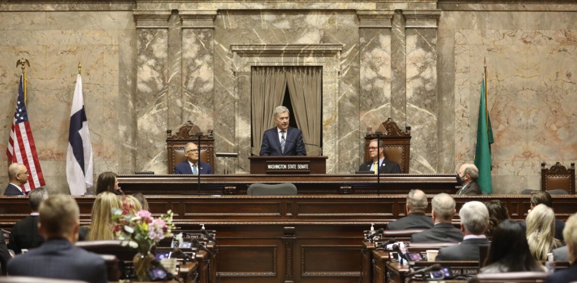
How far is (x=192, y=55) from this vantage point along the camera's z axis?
82.3 feet

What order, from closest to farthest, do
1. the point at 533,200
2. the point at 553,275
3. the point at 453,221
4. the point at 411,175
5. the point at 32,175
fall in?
the point at 553,275 → the point at 533,200 → the point at 453,221 → the point at 411,175 → the point at 32,175

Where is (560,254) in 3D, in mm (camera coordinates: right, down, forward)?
(1949, 810, 10367)

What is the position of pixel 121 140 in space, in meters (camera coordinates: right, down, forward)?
(-2.92, -0.01, 25.34)

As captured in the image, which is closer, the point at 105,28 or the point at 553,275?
the point at 553,275

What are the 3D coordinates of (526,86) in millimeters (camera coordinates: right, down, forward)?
(4199, -977, 25516)

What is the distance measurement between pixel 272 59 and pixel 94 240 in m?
15.6

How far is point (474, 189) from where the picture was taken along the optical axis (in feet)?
58.0

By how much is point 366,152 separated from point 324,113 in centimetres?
105

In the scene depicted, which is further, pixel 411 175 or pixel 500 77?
pixel 500 77

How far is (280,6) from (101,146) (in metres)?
3.98

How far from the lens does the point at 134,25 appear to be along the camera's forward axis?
83.4ft

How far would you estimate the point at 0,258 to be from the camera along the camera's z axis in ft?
38.4

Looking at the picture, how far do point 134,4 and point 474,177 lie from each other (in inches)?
370

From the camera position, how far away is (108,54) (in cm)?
2534

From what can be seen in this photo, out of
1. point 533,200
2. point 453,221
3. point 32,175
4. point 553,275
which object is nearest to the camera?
point 553,275

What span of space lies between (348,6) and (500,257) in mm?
16870

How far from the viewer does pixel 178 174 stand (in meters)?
19.5

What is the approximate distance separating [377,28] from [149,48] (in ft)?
13.1

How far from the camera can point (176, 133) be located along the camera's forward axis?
24.8 meters

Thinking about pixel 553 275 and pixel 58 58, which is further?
pixel 58 58

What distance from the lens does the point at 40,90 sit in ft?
83.0

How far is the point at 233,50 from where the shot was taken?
25234mm
